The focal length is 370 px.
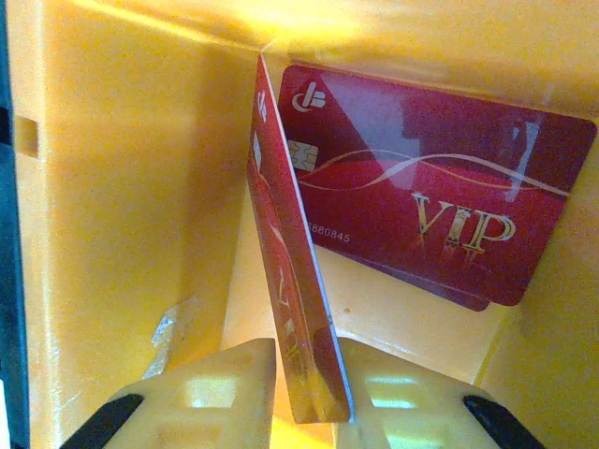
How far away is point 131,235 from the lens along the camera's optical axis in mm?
89

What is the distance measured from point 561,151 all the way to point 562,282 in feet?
0.113

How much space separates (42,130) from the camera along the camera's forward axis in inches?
2.52

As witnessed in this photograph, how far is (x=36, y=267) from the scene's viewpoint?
0.073 m

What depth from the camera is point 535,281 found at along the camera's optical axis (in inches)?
4.14

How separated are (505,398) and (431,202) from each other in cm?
6.5

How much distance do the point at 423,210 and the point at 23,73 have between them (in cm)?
10.0

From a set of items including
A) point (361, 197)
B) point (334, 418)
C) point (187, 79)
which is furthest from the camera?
point (361, 197)

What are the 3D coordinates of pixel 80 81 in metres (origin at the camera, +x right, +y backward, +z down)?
(-0.039, -0.066, -0.026)

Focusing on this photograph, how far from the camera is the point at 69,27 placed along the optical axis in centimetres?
6.1

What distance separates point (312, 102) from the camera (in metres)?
0.115

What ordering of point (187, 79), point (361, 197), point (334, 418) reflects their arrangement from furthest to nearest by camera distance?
point (361, 197)
point (187, 79)
point (334, 418)

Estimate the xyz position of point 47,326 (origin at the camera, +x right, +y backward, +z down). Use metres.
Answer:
(-0.053, -0.077, 0.022)

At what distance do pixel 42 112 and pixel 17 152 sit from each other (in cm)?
1.0

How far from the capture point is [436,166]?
106 millimetres

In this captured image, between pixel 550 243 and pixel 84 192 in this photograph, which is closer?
pixel 84 192

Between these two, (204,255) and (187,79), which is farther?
(204,255)

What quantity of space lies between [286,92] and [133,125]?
0.053 meters

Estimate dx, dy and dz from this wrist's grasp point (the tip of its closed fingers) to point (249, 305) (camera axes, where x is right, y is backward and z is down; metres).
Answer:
(-0.021, -0.055, -0.001)

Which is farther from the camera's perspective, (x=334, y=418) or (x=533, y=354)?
(x=533, y=354)

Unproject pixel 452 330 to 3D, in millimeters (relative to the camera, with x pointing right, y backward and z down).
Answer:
(52, -123, 36)

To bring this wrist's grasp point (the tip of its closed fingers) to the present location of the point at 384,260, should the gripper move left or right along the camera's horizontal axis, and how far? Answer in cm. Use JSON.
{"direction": "right", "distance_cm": 2.7}

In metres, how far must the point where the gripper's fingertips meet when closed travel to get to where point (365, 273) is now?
0.045

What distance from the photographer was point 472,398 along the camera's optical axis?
0.205ft

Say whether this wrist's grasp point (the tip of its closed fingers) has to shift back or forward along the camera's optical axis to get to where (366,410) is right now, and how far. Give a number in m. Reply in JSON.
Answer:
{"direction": "back", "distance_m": 0.034}

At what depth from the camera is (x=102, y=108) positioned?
2.82 inches

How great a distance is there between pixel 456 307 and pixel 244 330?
83 mm
